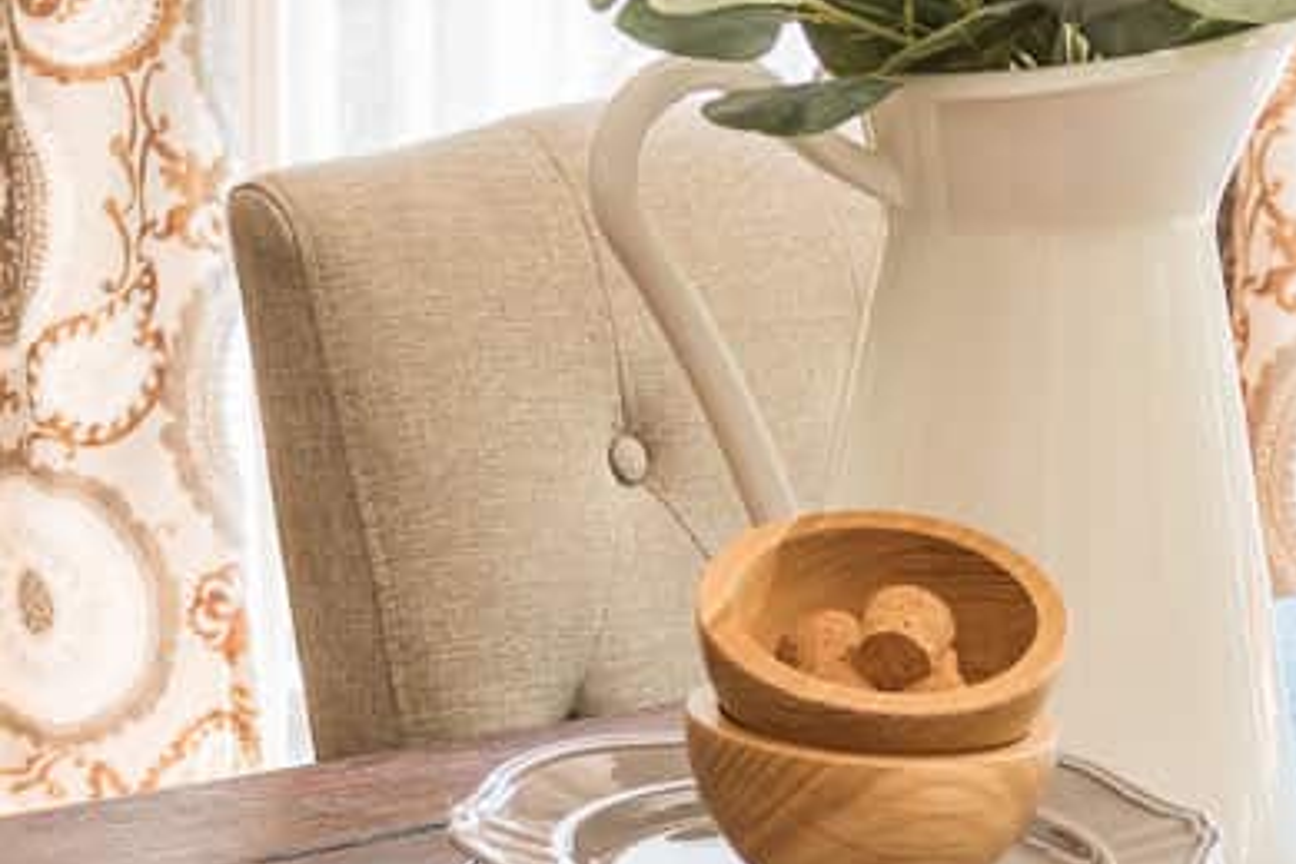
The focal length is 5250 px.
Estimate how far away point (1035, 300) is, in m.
1.553
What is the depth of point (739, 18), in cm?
150.0
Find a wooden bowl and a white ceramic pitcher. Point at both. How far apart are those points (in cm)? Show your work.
Wooden bowl: pixel (865, 809), depth ~ 138.4 cm
White ceramic pitcher: pixel (1055, 390), depth ~ 155.5 cm
Offset across the image ~ 12.2 cm
Depth offset = 155.5 - 138.4 = 17.1 cm
Distance = sqrt(offset across the image**2 + depth offset**2) = sqrt(12.2**2 + 17.1**2) = 21.0 cm
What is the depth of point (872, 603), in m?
1.437
